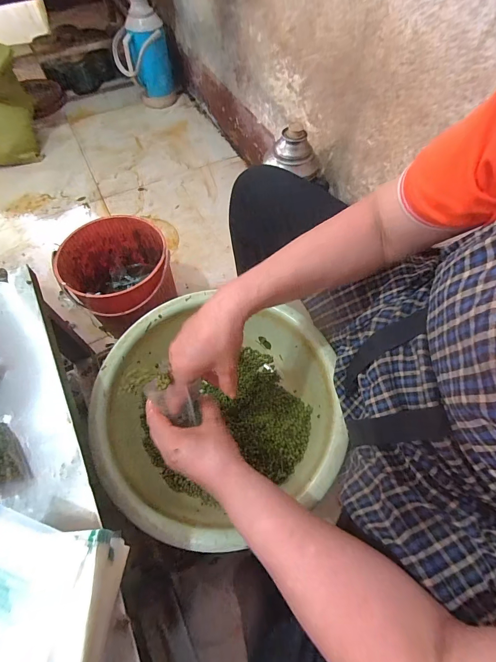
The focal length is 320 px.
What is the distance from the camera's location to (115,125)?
60.95 inches

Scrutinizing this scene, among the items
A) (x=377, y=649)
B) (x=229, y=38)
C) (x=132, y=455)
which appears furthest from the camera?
(x=229, y=38)

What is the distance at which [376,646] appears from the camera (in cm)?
22.4

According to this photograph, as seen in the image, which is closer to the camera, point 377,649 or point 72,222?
point 377,649

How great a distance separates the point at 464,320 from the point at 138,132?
1.768 m

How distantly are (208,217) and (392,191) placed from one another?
0.980m

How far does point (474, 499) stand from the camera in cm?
32.7

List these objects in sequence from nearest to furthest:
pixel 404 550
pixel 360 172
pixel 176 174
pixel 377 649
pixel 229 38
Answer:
pixel 377 649, pixel 404 550, pixel 360 172, pixel 229 38, pixel 176 174

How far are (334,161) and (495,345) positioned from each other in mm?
846

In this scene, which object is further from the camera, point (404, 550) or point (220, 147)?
point (220, 147)

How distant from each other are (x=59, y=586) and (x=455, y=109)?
837 millimetres

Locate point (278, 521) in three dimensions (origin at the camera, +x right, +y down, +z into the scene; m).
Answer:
(0.028, 0.174, 0.288)

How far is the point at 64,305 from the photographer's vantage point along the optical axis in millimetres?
997

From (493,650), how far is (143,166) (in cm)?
164.9

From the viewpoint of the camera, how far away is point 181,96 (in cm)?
163.3

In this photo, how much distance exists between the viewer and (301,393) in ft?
1.956

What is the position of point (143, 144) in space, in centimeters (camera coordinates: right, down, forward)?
(-50.0, -88.7, 150.3)

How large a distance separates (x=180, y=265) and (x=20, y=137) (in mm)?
953

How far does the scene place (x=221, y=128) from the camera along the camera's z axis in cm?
151.7

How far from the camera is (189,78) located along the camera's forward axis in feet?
5.206

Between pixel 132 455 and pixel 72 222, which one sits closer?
pixel 132 455

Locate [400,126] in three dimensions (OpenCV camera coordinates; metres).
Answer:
(0.318, -0.426, 0.657)

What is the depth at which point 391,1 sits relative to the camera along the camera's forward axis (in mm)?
572
